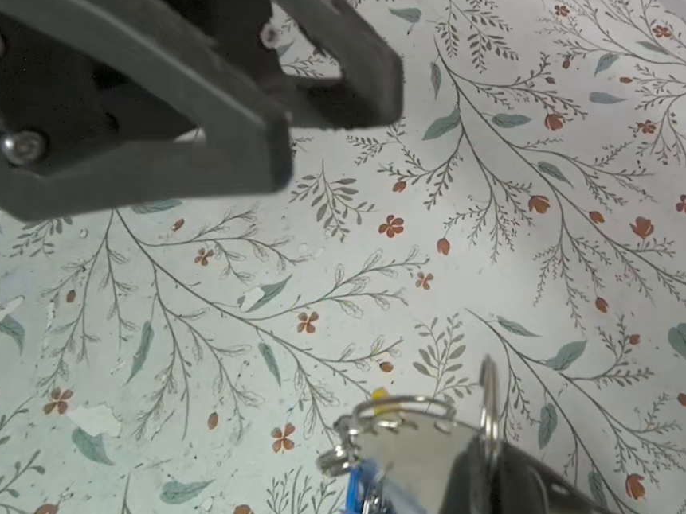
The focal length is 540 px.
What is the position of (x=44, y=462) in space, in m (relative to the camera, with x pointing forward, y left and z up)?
(0.361, 0.151, -0.099)

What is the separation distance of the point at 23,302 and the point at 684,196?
1.459 ft

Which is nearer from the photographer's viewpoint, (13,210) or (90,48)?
(90,48)

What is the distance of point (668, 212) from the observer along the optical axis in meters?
0.33

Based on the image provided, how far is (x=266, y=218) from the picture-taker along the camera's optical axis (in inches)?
15.87

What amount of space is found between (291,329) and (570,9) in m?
0.35

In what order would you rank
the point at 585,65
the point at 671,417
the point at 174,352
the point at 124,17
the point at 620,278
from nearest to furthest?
the point at 124,17, the point at 671,417, the point at 620,278, the point at 174,352, the point at 585,65

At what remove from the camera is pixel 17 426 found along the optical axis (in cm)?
37.5

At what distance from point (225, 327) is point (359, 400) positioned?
0.318 feet

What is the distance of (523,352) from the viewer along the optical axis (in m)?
0.32

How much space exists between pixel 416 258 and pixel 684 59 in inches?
11.32

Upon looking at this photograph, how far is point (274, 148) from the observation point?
10.0 cm

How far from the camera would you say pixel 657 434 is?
0.927 ft

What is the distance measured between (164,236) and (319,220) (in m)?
0.10

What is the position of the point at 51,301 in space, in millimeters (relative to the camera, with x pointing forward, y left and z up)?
(407, 173, -22)

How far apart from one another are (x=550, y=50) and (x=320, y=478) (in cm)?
34.8

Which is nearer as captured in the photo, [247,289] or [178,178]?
[178,178]

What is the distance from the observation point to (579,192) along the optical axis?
35.7 cm

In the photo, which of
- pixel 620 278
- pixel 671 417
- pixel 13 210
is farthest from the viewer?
pixel 620 278

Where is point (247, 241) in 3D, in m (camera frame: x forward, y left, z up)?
(0.397, 0.059, 0.012)

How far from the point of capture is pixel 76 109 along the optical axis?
0.13 meters

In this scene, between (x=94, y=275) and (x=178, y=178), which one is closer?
(x=178, y=178)

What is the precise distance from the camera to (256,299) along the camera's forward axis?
0.38 meters
